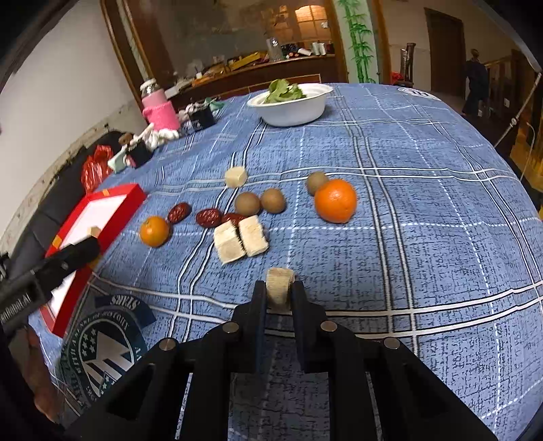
| camera depth of the spot at 271,231 | 173 millimeters |
| distance between the spot at 447,299 and the spot at 155,393 | 161 millimeters |
| true distance the spot at 271,231 to the spot at 115,137 | 1567 millimeters |
| nearer the camera, the spot at 115,137 or the spot at 408,77 | the spot at 115,137 |
| farther of the spot at 355,255 and the spot at 155,393 | the spot at 355,255 |
| the spot at 355,255 distance from the spot at 408,77 | 2620 millimeters |
| the spot at 377,319 z distance from camera | 109 millimeters |
